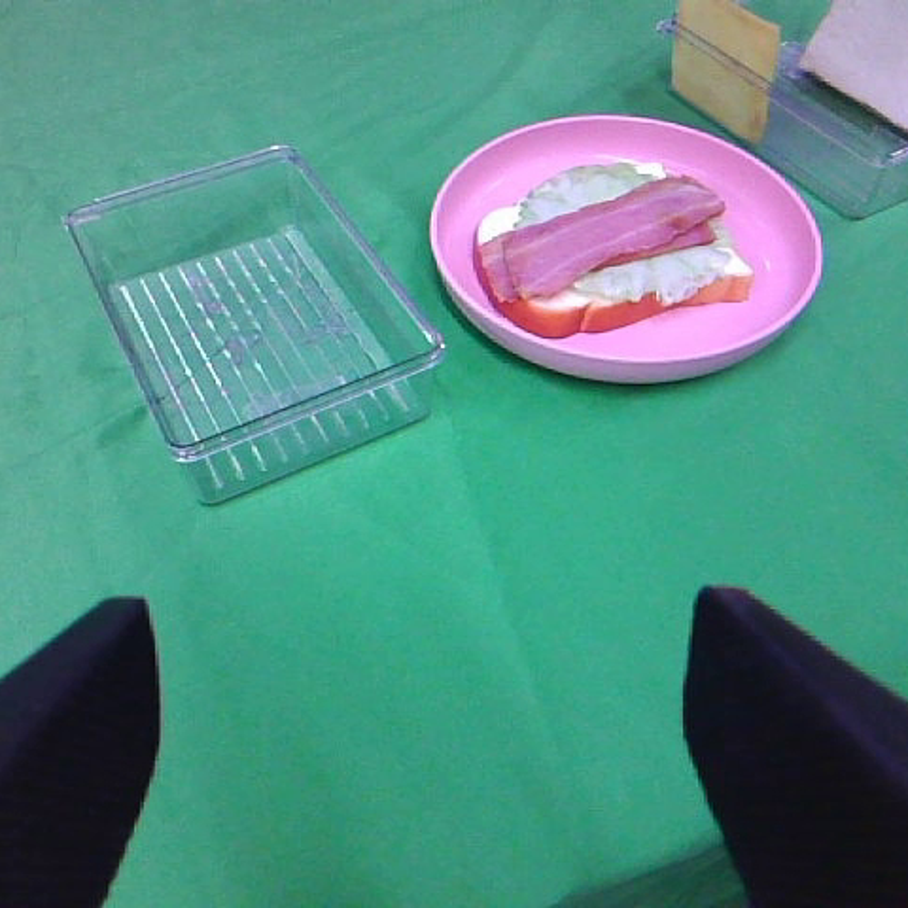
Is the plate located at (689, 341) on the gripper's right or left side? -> Right, I think.
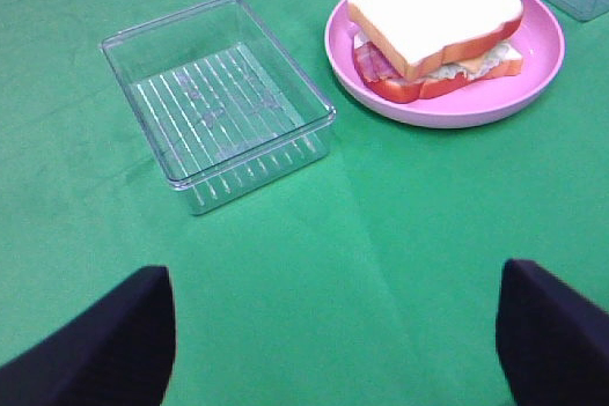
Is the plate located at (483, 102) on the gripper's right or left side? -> Right, I think.
